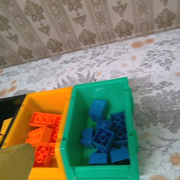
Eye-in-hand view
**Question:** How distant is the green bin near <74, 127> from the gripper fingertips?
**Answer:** Distance is 20.1cm.

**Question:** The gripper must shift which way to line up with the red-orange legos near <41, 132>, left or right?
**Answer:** Left.

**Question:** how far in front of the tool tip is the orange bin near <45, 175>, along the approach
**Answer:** It's 10.7cm.

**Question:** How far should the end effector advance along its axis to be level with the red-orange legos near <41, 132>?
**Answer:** 16.1cm ahead.

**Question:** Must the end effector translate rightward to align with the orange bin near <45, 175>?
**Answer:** No.

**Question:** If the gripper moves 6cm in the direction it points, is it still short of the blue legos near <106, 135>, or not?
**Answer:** Yes.

